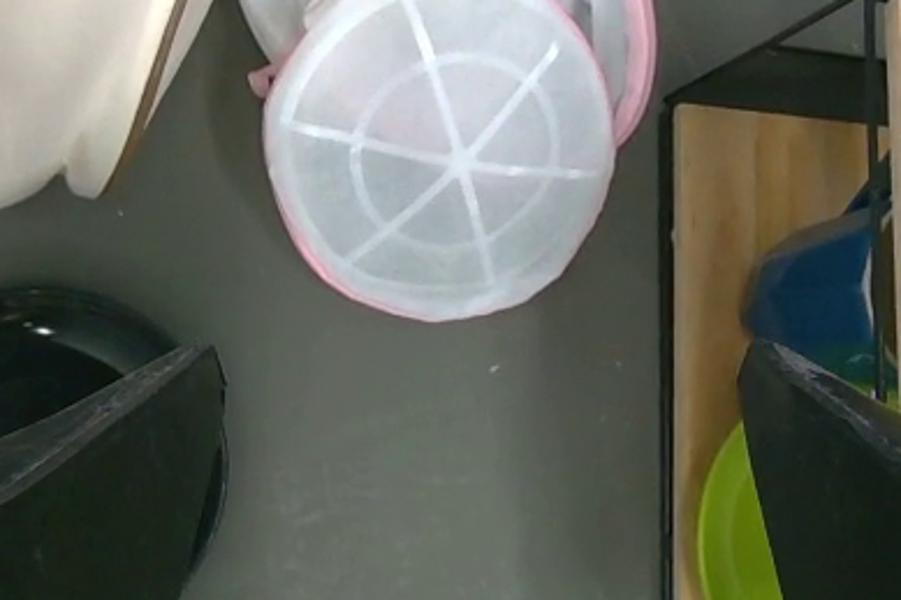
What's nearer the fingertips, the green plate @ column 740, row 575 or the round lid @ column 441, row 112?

round lid

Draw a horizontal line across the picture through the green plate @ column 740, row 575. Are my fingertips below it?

no

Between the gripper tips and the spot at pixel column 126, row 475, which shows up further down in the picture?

the spot at pixel column 126, row 475

